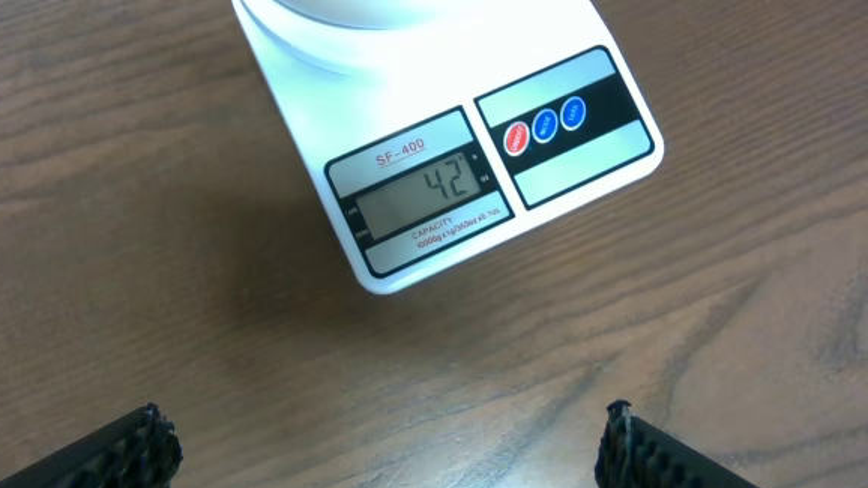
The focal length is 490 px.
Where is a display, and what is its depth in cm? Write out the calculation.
Position in the image: (439, 186)
Endpoints: (365, 218), (470, 171)
Apparent size = √((470 - 365)² + (218 - 171)²) = 115 px
True size ≈ 5.1 cm
Depth = focal length × true size / apparent size = 490 × 5.1 / 115 = 21.7 cm
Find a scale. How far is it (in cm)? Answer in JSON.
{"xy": [463, 105], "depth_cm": 21.6}
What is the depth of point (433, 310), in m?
0.219
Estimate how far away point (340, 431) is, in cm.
21.0
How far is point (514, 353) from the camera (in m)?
0.216
